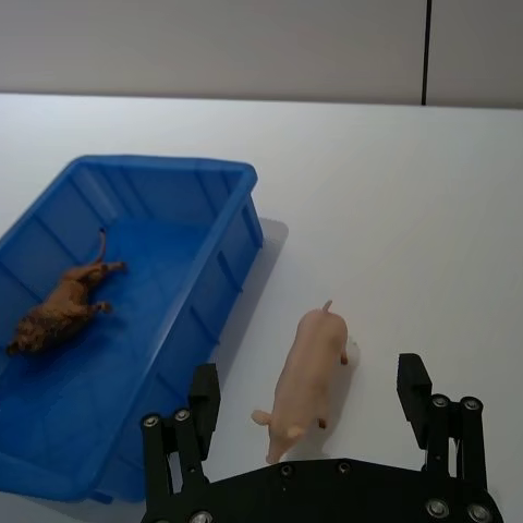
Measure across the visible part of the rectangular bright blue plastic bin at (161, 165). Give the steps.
Actual size: about 25.0 cm
Opposite edges: (3, 492), (156, 157)
Size in the image = sqrt((156 - 3)^2 + (492 - 157)^2) = 368 px
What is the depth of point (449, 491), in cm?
10.3
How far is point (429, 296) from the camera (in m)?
0.312
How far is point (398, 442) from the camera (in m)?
0.254
